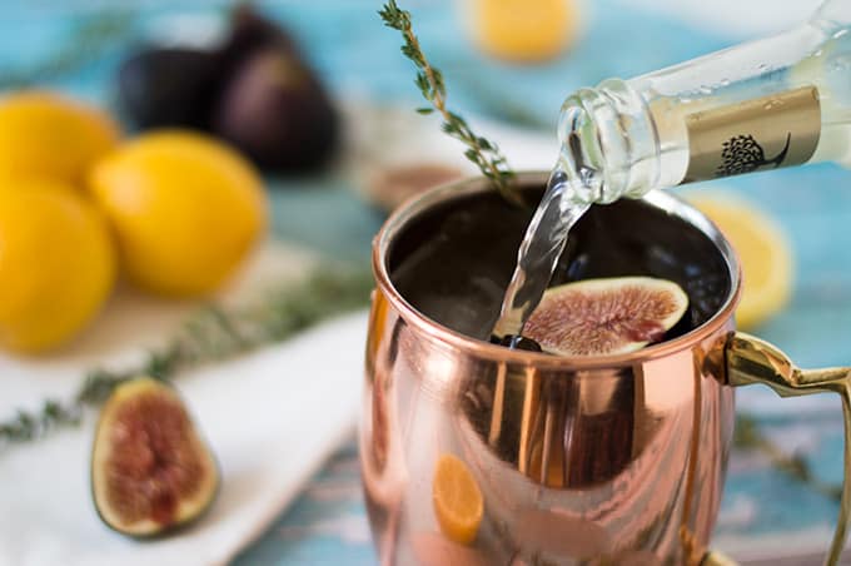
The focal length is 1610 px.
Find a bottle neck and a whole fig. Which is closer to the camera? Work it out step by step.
Bottle neck: pixel (713, 117), depth ≈ 36.7 cm
Whole fig: pixel (278, 113), depth ≈ 62.6 cm
Compare the depths: 36.7 < 62.6
Closer: bottle neck
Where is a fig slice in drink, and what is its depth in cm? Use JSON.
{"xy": [606, 316], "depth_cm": 39.8}
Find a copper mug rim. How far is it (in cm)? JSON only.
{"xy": [535, 357], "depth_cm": 35.8}
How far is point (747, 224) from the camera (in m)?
0.56
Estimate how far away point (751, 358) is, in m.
0.37
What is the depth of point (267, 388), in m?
0.50
